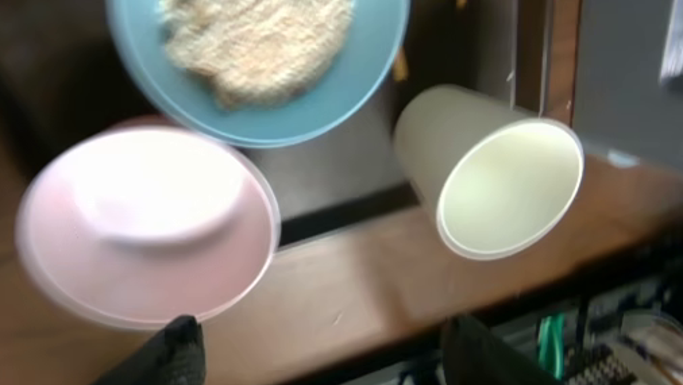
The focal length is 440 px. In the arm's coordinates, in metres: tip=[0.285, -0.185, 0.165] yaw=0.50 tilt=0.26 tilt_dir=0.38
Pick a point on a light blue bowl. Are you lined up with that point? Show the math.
Light blue bowl: at (251, 127)
Going straight down, the gripper lands at: (247, 127)
Offset right in the image ≈ 0.002 m
Offset up in the image ≈ -0.001 m
Image right, in the arm's axes = (cos(yaw), sin(yaw)) = (cos(0.50), sin(0.50)) = (0.878, 0.479)
Image up, in the arm's axes = (-sin(yaw), cos(yaw)) = (-0.479, 0.878)
Move = offset right * image right + offset up * image up = 0.002 * (0.878, 0.479) + (-0.001) * (-0.479, 0.878) = (0.002, 0.000) m
New position = tip + move = (0.285, -0.185) + (0.002, 0.000) = (0.287, -0.185) m
Distance to move = sqrt(0.002^2 + 0.000^2) = 0.002 m
Lined up (within 0.02 m)? 0.002 < 0.02, so yes
